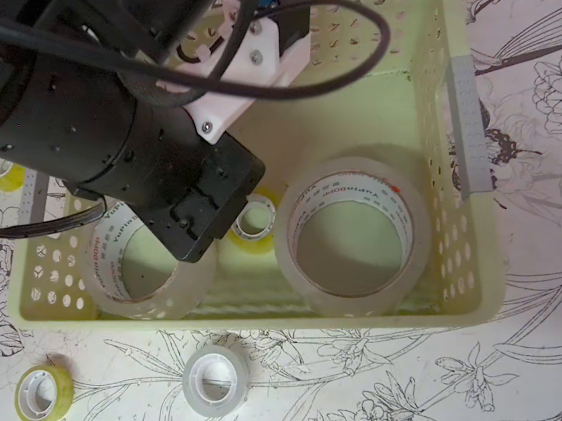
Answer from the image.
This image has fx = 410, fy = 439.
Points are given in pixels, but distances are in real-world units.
Distance (the spot at pixel x=215, y=284, the spot at pixel x=509, y=338) = 20.5 cm
camera distance difference the spot at pixel x=357, y=383 vs the spot at pixel x=0, y=0 = 18.3 cm
sensor-to-spot at pixel x=215, y=284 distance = 32.1 cm
the spot at pixel x=98, y=355 camera range = 31.8 cm
Distance (the spot at pixel x=375, y=350, the spot at pixel x=357, y=383) = 2.5 cm
measured distance the spot at pixel x=98, y=355 to the spot at pixel x=0, y=0 = 28.1 cm
the spot at pixel x=559, y=143 depth from viewpoint = 32.3 cm
